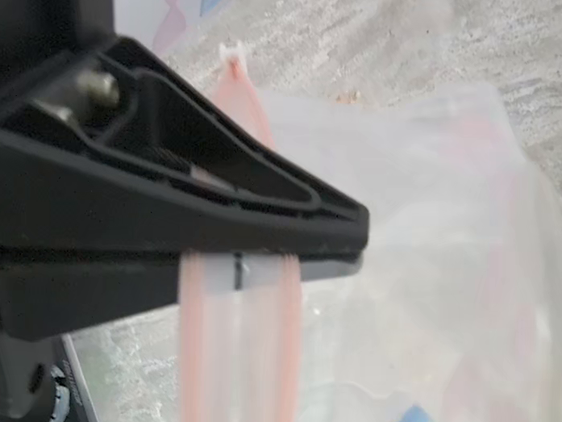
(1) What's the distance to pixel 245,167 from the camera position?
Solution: 13.9cm
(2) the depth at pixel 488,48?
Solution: 44.0cm
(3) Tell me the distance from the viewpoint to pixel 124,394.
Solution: 45.1cm
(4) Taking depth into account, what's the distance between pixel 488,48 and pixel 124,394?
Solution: 39.5cm
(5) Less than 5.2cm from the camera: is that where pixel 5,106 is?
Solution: no
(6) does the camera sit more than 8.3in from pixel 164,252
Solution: no
